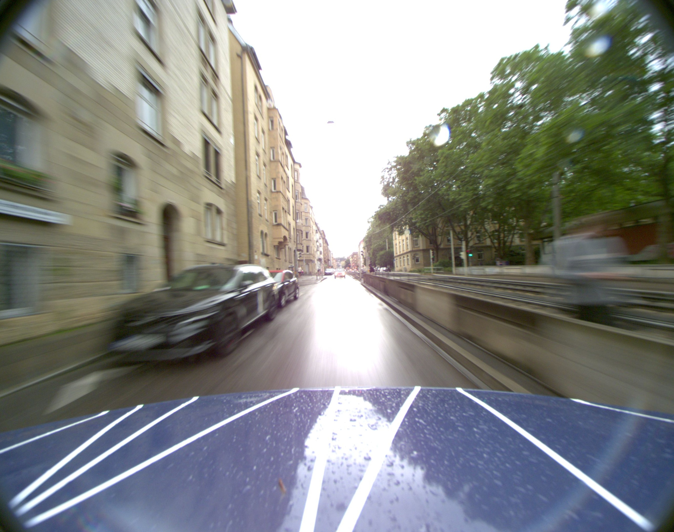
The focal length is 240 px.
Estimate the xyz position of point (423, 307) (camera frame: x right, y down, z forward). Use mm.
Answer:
(2133, 983, 5940)

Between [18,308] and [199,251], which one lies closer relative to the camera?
[18,308]

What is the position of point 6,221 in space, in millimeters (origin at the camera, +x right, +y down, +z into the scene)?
(-6610, -939, 4713)

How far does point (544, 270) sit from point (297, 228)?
119 ft

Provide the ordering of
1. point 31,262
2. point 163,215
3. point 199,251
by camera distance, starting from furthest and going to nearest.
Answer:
point 199,251, point 163,215, point 31,262

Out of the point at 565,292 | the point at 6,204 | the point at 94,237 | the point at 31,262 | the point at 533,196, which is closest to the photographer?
the point at 565,292

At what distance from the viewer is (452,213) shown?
2975 centimetres

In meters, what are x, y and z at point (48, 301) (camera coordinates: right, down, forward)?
(-6.47, 0.73, 5.28)

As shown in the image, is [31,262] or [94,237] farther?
[94,237]

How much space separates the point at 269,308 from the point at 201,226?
7.29 metres

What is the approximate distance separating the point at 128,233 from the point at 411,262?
172 ft

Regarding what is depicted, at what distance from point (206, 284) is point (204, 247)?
256 inches

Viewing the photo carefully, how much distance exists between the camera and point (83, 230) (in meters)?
6.19

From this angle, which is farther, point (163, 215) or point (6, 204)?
point (163, 215)

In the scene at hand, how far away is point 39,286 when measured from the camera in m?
5.19

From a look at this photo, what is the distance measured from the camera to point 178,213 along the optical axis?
9943 millimetres

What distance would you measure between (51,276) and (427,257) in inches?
2114

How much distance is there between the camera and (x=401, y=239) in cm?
6255

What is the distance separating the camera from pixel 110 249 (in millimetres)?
6900

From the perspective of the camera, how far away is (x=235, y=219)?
18367 mm

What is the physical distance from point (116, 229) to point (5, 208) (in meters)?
2.46

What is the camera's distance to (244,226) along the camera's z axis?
18456mm

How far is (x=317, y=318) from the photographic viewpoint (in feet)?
25.5
